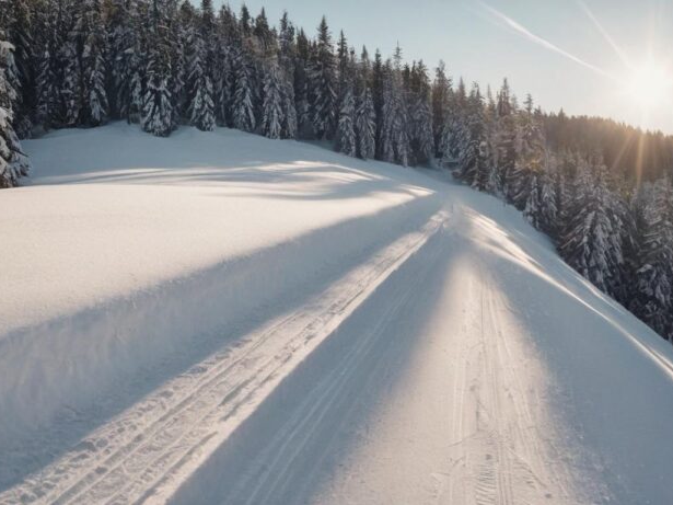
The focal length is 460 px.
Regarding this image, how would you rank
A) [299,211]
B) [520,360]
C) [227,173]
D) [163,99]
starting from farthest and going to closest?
[163,99], [227,173], [299,211], [520,360]

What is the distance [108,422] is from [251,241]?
17.5 ft

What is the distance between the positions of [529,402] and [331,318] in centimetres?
306

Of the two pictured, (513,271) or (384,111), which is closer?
(513,271)

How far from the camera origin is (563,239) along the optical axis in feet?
131

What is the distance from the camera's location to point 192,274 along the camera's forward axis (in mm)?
7072

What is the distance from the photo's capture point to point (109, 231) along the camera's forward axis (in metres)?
8.64

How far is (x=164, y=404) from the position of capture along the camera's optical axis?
4628 millimetres

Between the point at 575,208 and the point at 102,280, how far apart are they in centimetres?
4189

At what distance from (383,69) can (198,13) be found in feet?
81.6

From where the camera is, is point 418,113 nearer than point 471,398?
No

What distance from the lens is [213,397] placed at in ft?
15.8

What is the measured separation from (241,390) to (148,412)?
932mm

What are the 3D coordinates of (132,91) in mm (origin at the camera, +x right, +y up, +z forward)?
(-20310, 16074, 46215)

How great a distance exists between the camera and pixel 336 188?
23.4 m

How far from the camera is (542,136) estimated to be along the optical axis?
53.7 m

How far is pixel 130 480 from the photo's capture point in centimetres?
362

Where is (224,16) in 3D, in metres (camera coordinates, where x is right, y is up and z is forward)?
(-13.99, 29.53, 57.98)

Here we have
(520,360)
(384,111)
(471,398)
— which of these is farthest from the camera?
(384,111)

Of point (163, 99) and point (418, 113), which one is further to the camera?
point (418, 113)

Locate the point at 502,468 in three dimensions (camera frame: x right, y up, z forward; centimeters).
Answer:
(149, -192, 412)

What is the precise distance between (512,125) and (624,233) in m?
18.1

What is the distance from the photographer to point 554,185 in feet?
163
